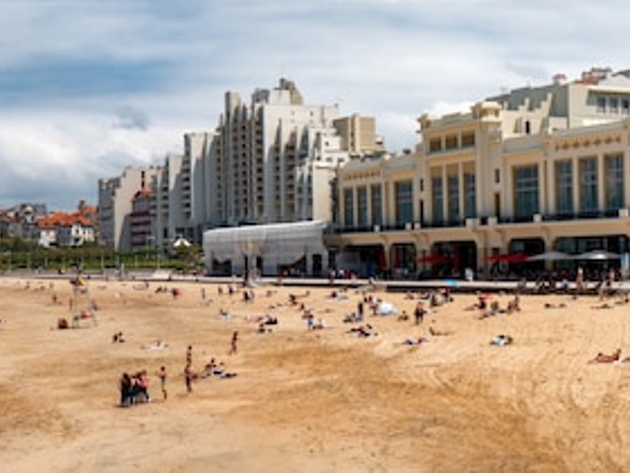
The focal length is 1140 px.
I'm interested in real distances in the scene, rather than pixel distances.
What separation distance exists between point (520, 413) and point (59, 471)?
9750 mm

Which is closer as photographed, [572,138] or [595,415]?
[595,415]

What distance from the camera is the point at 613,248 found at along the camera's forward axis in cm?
5786

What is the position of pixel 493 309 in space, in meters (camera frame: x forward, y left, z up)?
(43.51, -6.64, -2.73)

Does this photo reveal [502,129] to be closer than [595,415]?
No

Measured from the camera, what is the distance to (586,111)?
68417 millimetres

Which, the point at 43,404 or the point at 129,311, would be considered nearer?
the point at 43,404

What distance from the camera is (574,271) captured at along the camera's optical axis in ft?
191

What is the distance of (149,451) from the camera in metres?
22.8

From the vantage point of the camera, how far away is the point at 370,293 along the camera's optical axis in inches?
2192

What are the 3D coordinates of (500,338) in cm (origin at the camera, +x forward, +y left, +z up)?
(3480, -551, -306)

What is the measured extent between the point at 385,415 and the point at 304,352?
11760 mm

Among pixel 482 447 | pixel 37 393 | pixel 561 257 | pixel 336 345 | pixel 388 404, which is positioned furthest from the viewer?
pixel 561 257

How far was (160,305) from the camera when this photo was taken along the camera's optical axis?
6294 cm

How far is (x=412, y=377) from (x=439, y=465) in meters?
9.89

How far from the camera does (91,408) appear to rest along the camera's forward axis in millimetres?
28192

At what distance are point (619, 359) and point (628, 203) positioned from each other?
2806 centimetres

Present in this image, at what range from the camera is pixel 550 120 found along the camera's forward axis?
65.9 metres

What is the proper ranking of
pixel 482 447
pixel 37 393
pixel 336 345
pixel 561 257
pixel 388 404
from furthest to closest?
1. pixel 561 257
2. pixel 336 345
3. pixel 37 393
4. pixel 388 404
5. pixel 482 447

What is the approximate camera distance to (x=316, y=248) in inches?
3159

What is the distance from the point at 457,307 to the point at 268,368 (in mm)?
15101

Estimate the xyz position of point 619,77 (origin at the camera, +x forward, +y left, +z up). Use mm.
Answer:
(72979, -18812, 9843)

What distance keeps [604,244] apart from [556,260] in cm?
241
